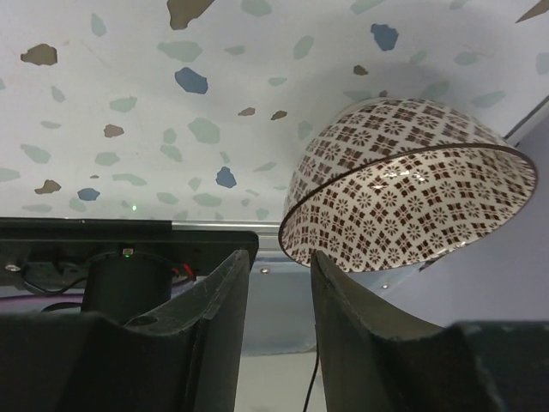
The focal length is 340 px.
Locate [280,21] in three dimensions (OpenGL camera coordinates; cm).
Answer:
(-0.1, 7.6, -13.4)

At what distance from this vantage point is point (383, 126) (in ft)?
0.423

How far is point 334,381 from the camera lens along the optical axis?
7.9 cm

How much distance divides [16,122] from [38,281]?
186 mm

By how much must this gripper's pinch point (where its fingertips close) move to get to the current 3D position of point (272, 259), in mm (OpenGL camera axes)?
(-7, -27, -167)

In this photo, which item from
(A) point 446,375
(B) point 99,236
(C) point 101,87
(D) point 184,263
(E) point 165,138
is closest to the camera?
(A) point 446,375

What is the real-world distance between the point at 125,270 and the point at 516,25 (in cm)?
26.7

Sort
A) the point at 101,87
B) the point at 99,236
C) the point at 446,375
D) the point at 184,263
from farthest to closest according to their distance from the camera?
the point at 184,263
the point at 99,236
the point at 101,87
the point at 446,375

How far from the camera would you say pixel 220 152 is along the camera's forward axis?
19.6cm

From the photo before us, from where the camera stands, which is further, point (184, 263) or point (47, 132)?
point (184, 263)

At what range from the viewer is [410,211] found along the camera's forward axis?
20.9 centimetres

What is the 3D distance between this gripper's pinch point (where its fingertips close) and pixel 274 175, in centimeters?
8.2

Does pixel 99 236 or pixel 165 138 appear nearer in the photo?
pixel 165 138

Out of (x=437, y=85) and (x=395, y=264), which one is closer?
(x=437, y=85)

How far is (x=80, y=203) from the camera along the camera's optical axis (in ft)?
0.732

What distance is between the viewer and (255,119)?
17.8 centimetres

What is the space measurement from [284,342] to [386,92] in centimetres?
61.8

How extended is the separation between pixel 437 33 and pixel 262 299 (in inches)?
13.94

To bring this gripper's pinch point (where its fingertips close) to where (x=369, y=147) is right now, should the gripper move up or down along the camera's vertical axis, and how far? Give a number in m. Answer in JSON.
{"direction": "up", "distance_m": 0.041}

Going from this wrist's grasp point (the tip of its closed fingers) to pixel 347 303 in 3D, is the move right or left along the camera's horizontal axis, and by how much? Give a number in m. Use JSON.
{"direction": "right", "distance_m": 0.018}

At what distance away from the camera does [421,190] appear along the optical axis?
205 mm

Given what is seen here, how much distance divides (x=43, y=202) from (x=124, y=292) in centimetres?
7.9

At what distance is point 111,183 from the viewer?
20.9cm

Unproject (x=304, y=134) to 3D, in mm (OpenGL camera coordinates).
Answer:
(13, 43, -191)

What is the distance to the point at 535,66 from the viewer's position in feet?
0.546

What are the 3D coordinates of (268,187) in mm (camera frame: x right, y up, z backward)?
(-9, 16, -230)

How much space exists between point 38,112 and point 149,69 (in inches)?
2.41
